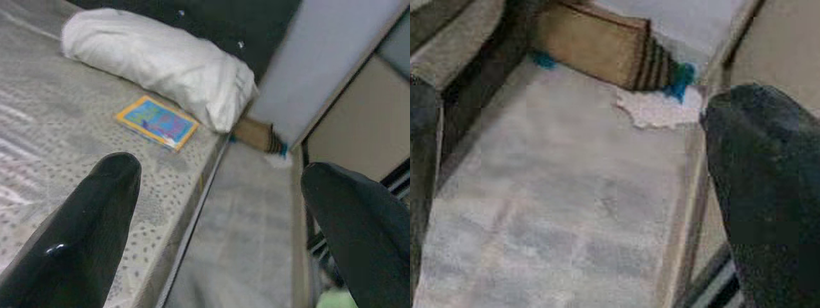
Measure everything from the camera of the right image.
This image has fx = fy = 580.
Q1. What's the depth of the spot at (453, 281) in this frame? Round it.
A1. 99 centimeters

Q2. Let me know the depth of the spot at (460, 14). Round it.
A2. 96 centimeters

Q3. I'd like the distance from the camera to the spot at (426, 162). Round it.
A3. 8 centimeters

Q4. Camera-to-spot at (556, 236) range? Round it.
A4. 113 centimeters

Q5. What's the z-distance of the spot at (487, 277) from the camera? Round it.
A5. 102 centimeters

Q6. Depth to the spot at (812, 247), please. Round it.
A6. 7 centimeters

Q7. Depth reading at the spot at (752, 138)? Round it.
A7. 9 centimeters

